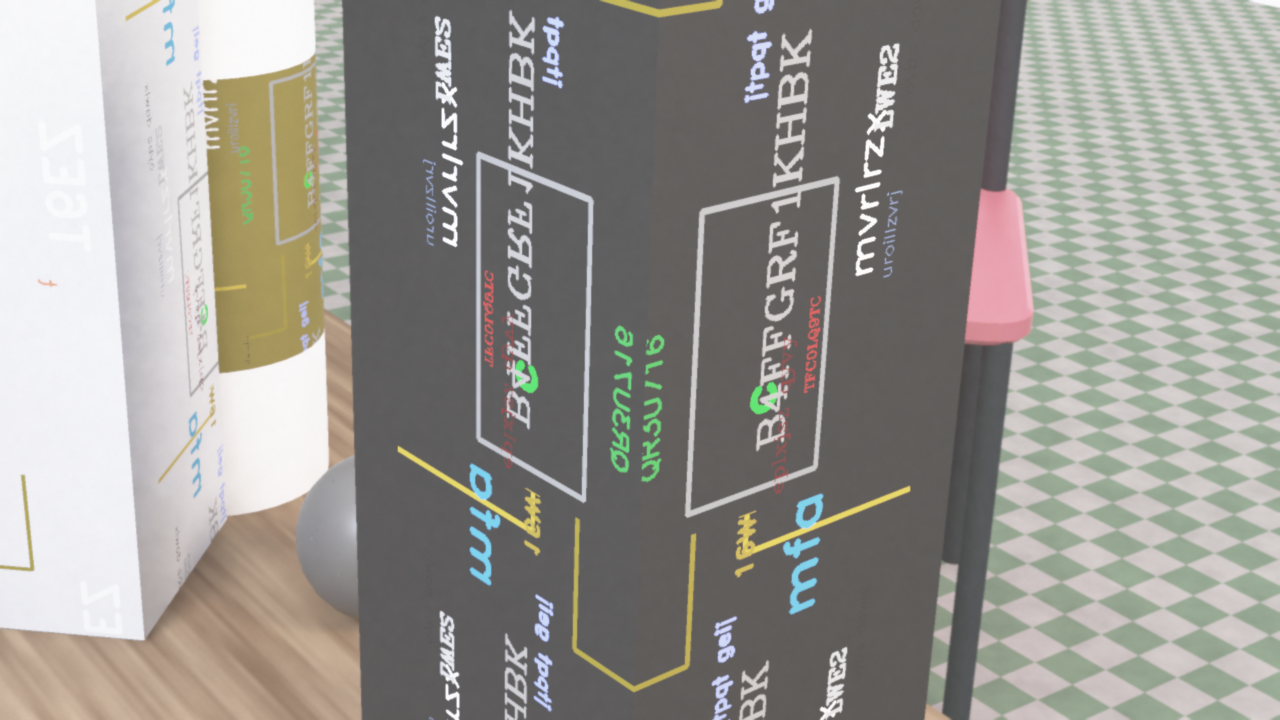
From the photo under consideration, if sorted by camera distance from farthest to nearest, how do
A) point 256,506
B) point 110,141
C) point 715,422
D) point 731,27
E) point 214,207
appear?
1. point 256,506
2. point 214,207
3. point 110,141
4. point 715,422
5. point 731,27

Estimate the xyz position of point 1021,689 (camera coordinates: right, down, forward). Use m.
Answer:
(0.401, 0.346, 2.000)

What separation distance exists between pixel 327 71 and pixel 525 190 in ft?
13.601

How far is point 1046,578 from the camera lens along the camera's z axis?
2.225 meters

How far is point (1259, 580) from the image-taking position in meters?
2.238

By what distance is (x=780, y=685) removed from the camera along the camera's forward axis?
0.960 ft

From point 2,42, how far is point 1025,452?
2.264 m

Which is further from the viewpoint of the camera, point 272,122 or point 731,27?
point 272,122

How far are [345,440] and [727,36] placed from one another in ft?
1.036

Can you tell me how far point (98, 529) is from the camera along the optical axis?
423 millimetres

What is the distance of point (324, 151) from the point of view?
3.724 metres

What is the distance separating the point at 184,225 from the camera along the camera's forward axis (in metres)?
0.440

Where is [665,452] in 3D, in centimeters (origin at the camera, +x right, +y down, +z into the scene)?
(0.3, 1.3, 25.9)

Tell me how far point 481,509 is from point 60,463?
0.538 ft

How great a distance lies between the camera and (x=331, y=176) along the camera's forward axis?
3575 mm

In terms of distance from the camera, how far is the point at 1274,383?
279.5 centimetres

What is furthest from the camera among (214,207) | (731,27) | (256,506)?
(256,506)

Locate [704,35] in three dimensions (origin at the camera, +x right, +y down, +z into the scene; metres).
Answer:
(0.008, -0.041, 0.239)

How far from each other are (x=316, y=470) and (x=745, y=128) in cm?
28.5

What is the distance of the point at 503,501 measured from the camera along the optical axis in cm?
28.5

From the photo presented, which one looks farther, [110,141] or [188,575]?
[188,575]

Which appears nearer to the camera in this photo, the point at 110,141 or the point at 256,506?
the point at 110,141

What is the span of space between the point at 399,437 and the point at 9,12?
5.56 inches
